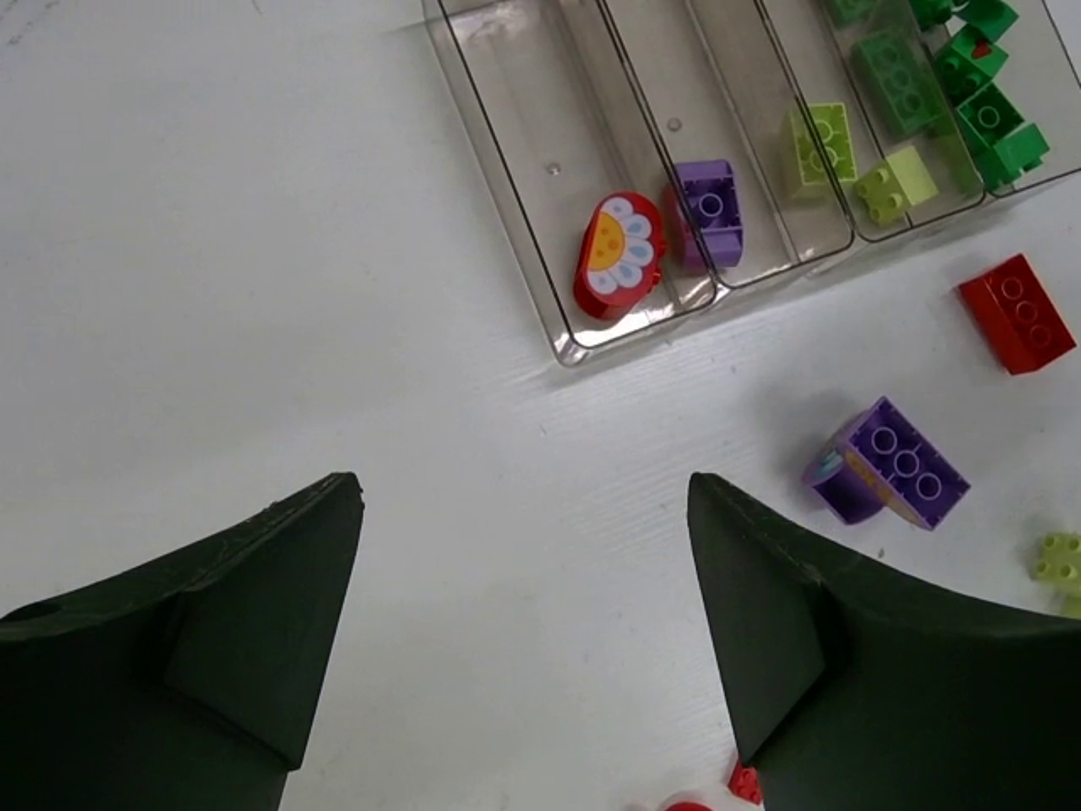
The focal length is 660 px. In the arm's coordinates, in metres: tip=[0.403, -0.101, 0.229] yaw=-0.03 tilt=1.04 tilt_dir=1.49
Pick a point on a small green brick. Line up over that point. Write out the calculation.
Small green brick: pixel (899, 185)
Where the gripper would land: (501, 501)
Gap right in the image ≈ 0.222 m
Gap up in the image ≈ 0.175 m
Image right, in the arm's axes = (cos(yaw), sin(yaw)) = (cos(-0.03), sin(-0.03)) = (1.000, -0.030)
Image up, in the arm's axes = (-sin(yaw), cos(yaw)) = (0.030, 1.000)
Move = gap right × image right + gap up × image up = 0.222 × (1.000, -0.030) + 0.175 × (0.030, 1.000) = (0.227, 0.168) m
Target = tip + move = (0.403, -0.101) + (0.227, 0.168) = (0.630, 0.067) m
Length of the move = √(0.227² + 0.168²) = 0.282 m
Lined up already (within 0.02 m)? 0.282 ≥ 0.02, so no
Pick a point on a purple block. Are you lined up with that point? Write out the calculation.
Purple block: pixel (880, 460)
Where the gripper would land: (501, 501)
Gap right in the image ≈ 0.192 m
Gap up in the image ≈ 0.019 m
Image right, in the arm's axes = (cos(yaw), sin(yaw)) = (cos(-0.03), sin(-0.03)) = (1.000, -0.030)
Image up, in the arm's axes = (-sin(yaw), cos(yaw)) = (0.030, 1.000)
Move = gap right × image right + gap up × image up = 0.192 × (1.000, -0.030) + 0.019 × (0.030, 1.000) = (0.193, 0.013) m
Target = tip + move = (0.403, -0.101) + (0.193, 0.013) = (0.596, -0.088) m
Length of the move = √(0.193² + 0.013²) = 0.193 m
Lined up (within 0.02 m)? 0.193 ≥ 0.02, so no
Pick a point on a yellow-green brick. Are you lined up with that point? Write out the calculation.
Yellow-green brick: pixel (831, 117)
Where the gripper would land: (501, 501)
Gap right in the image ≈ 0.190 m
Gap up in the image ≈ 0.220 m
Image right, in the arm's axes = (cos(yaw), sin(yaw)) = (cos(-0.03), sin(-0.03)) = (1.000, -0.030)
Image up, in the arm's axes = (-sin(yaw), cos(yaw)) = (0.030, 1.000)
Move = gap right × image right + gap up × image up = 0.190 × (1.000, -0.030) + 0.220 × (0.030, 1.000) = (0.197, 0.214) m
Target = tip + move = (0.403, -0.101) + (0.197, 0.214) = (0.600, 0.113) m
Length of the move = √(0.197² + 0.214²) = 0.291 m
Lined up (within 0.02 m)? 0.291 ≥ 0.02, so no
